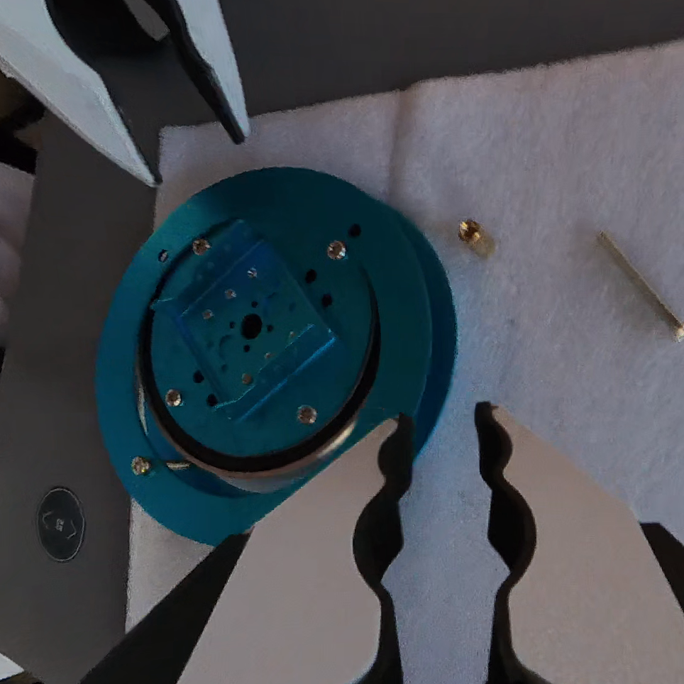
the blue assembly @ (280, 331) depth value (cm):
19
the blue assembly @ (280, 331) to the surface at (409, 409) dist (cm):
5
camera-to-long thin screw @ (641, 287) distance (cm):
15
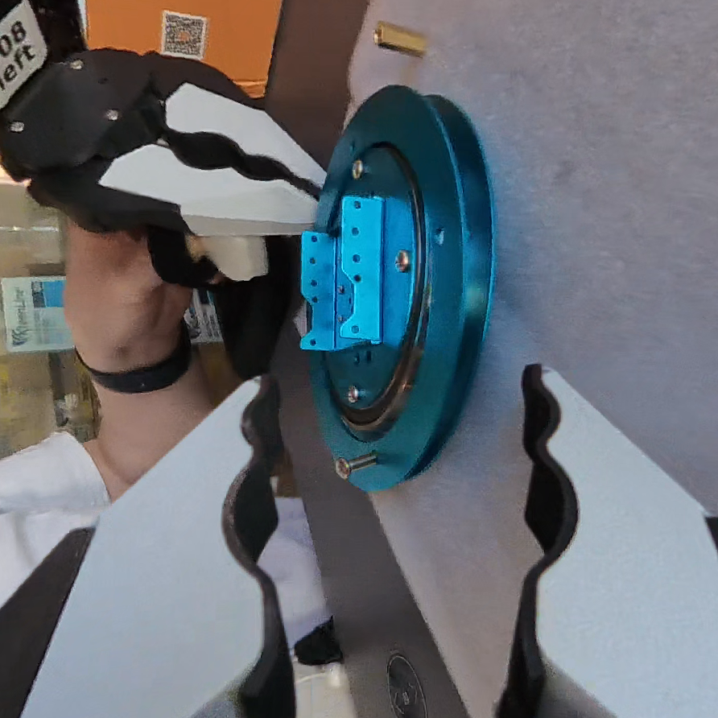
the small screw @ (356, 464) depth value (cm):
21
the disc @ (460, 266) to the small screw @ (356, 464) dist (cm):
8
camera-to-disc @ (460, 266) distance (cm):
16
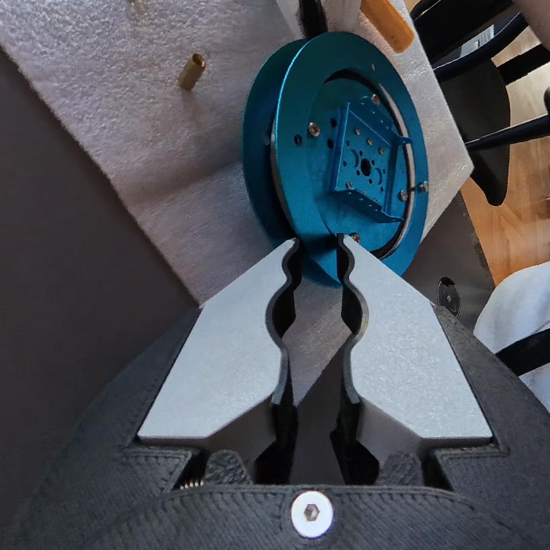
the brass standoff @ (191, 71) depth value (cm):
15
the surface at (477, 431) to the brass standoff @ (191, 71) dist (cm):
16
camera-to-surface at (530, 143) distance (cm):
284
